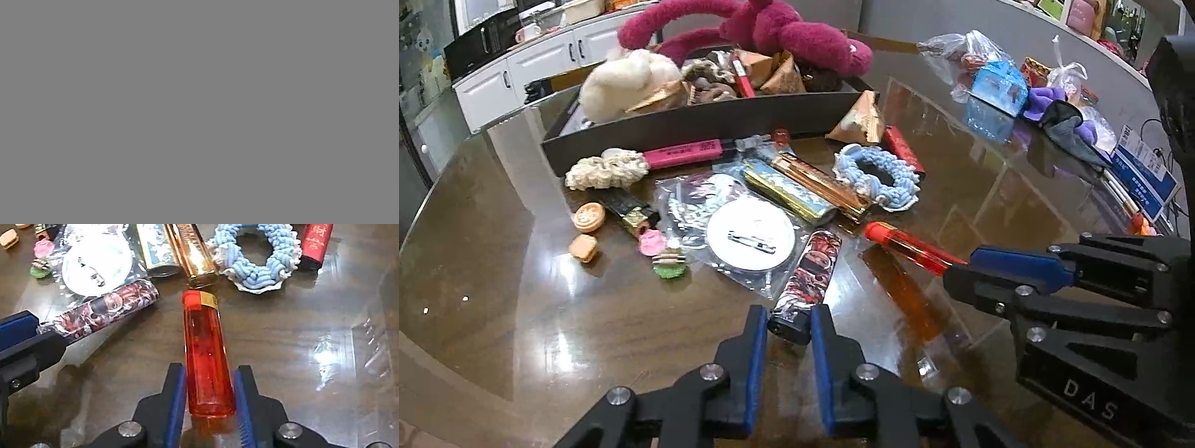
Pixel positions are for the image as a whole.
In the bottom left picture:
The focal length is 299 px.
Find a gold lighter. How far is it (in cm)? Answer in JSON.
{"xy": [190, 244], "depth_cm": 20.0}
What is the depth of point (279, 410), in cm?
8.9
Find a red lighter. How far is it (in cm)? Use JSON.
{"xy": [322, 232], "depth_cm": 20.7}
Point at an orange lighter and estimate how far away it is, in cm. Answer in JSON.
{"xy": [207, 361], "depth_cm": 12.4}
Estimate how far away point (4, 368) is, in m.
0.108
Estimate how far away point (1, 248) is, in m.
0.231
